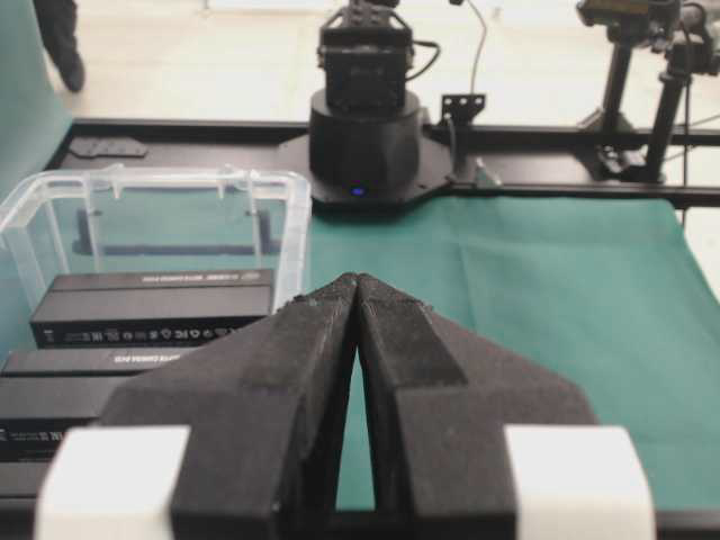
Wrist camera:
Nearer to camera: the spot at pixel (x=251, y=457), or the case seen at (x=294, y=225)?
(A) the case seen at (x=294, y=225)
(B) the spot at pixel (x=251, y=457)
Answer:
(B)
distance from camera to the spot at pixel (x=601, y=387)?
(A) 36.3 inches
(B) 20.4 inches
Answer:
(B)
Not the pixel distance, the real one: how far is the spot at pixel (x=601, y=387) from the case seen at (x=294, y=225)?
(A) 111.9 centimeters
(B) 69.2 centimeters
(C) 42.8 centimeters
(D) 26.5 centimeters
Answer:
(D)
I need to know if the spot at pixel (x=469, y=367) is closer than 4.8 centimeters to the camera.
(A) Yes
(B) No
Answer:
(B)
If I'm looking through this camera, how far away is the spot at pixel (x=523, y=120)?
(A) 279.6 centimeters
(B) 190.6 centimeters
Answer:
(A)
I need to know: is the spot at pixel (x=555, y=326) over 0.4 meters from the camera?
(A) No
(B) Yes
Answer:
(B)
